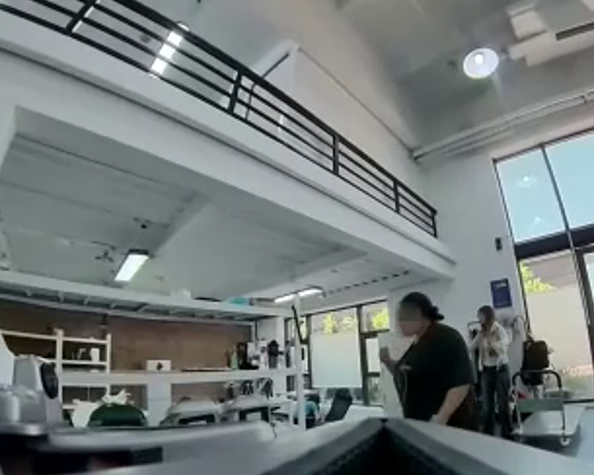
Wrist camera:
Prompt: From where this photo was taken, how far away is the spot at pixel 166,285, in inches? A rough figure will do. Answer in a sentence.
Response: The range from the camera to the spot at pixel 166,285 is 203in.

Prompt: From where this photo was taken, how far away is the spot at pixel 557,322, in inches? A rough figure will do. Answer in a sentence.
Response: The range from the camera to the spot at pixel 557,322 is 120in.

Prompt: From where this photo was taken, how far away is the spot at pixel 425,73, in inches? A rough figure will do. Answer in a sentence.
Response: The range from the camera to the spot at pixel 425,73 is 180in.

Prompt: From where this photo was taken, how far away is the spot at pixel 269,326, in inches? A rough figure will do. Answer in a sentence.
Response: The range from the camera to the spot at pixel 269,326 is 286in.

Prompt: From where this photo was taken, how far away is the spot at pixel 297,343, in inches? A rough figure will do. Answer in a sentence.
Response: The range from the camera to the spot at pixel 297,343 is 82in.

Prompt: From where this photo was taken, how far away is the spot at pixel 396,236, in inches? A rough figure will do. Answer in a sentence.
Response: The range from the camera to the spot at pixel 396,236 is 131in.

